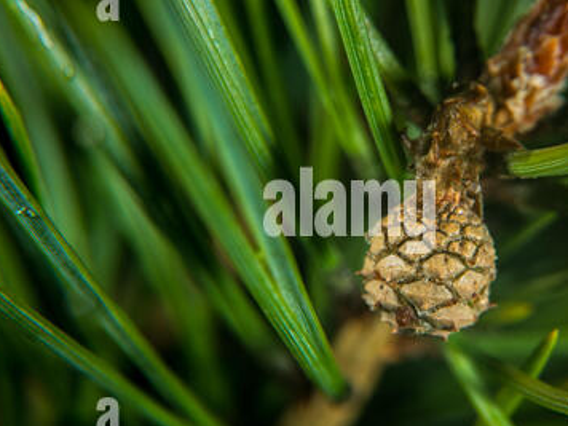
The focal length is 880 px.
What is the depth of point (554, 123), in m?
0.073
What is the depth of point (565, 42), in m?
0.069
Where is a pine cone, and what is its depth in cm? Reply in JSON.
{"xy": [444, 244], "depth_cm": 6.6}
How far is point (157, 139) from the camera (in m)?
0.078
